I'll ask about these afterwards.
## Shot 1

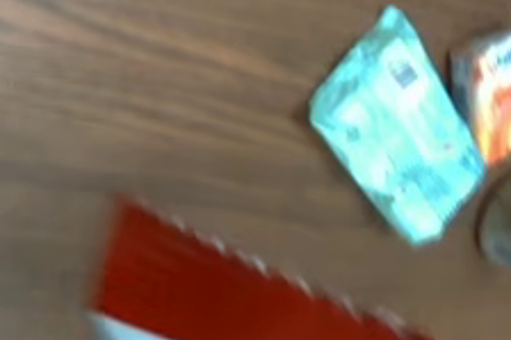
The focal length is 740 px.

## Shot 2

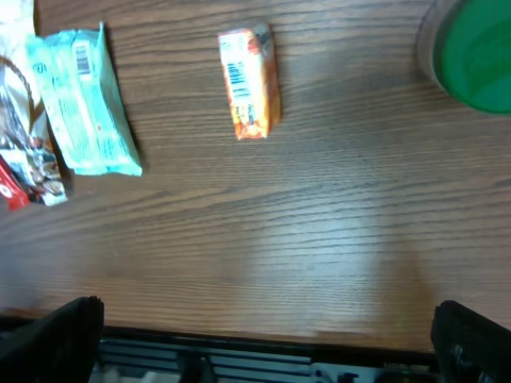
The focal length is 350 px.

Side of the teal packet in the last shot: left.
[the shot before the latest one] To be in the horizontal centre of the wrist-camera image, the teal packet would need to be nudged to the left.
